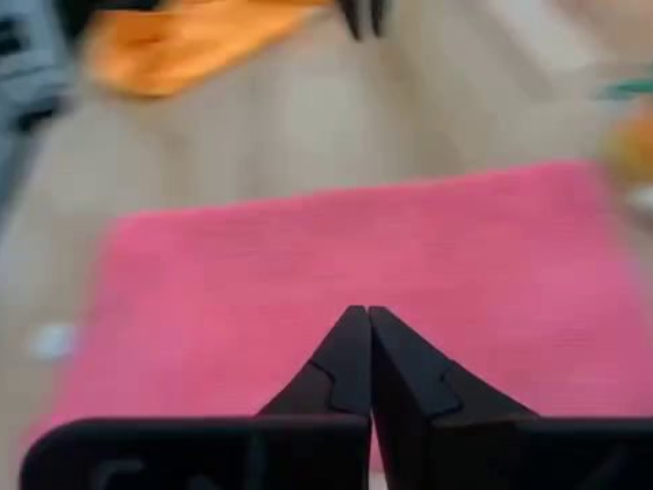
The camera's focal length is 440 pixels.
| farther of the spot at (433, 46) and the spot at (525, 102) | spot at (433, 46) |
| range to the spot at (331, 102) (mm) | 340 |
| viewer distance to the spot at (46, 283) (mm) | 286 |
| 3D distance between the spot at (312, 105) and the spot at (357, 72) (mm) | 50 |
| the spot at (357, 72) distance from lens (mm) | 358 |
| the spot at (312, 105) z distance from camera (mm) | 343 |
